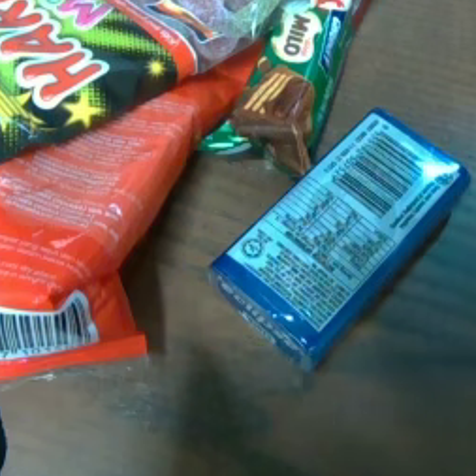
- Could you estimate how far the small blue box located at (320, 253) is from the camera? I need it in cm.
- 17.2 cm
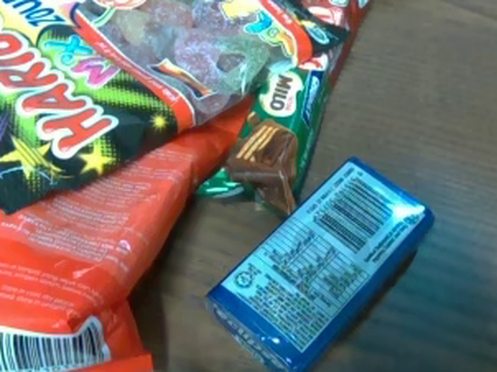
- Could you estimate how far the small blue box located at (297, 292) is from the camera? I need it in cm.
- 17.0 cm
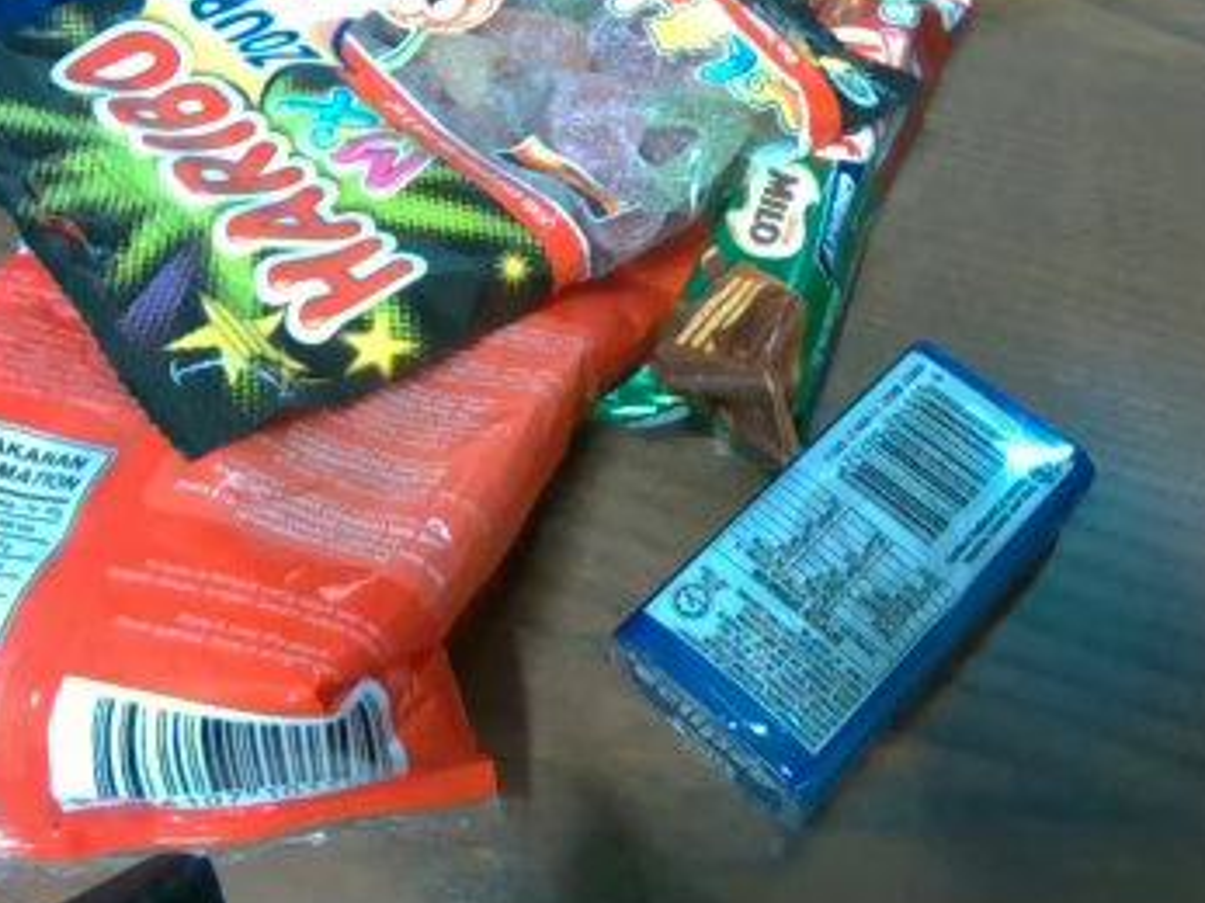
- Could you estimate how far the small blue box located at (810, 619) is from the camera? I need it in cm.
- 17.1 cm
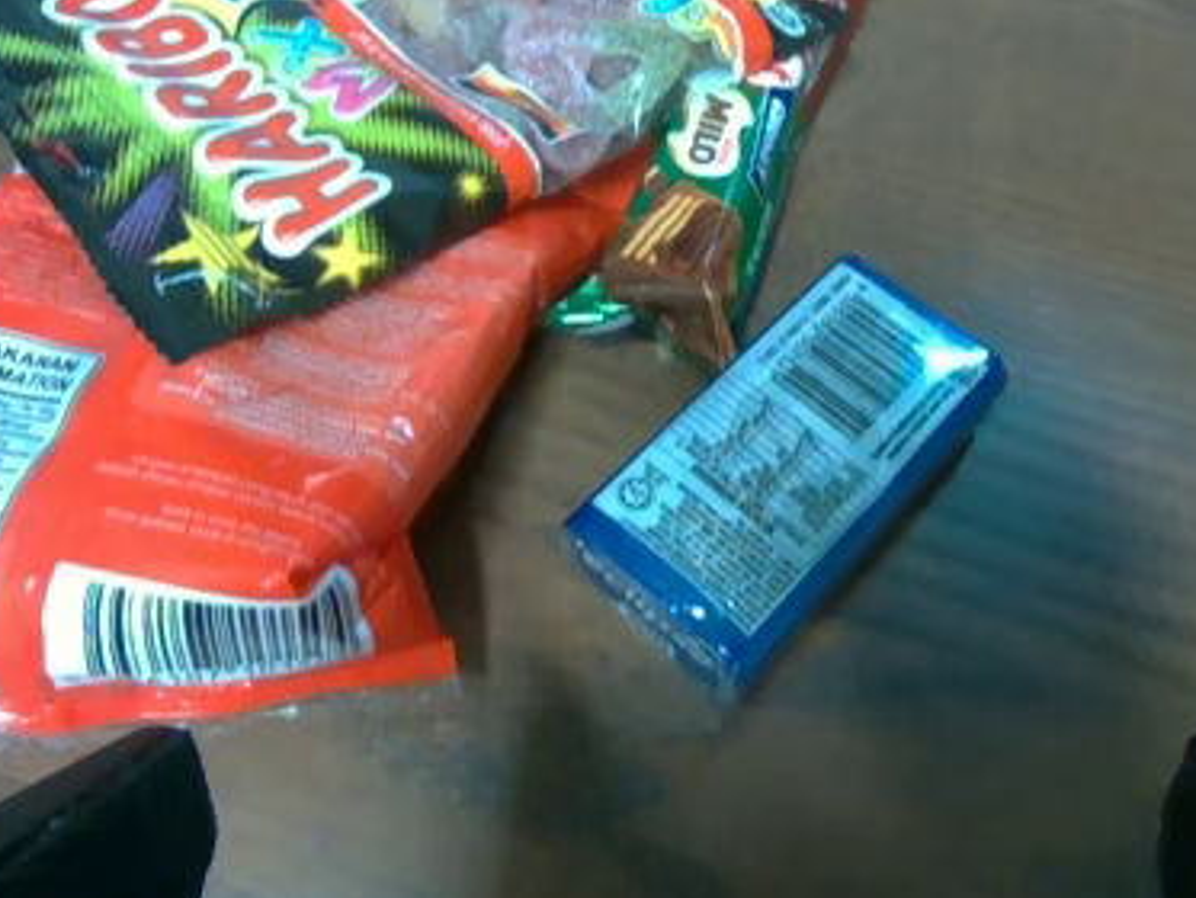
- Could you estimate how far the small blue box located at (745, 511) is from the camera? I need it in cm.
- 17.1 cm
